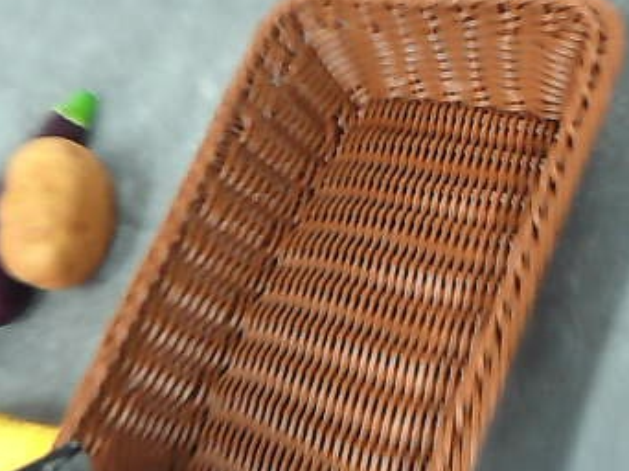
Still short of the basket seen at (344, 291) after the jaws advance 500 millimeters straight ahead? (yes/no)

no

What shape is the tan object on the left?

It is a rounded oval.

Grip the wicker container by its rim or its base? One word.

Rim

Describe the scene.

An empty brown woven basket sits on a grey surface and fills much of the view. To its left, a tan, potato-like object rests on top of a dark purple one with a green tip. Part of something yellow shows in the lower left corner.

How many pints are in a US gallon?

Eight pints

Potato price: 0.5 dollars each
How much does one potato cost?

One potato costs 0.5 dollars.

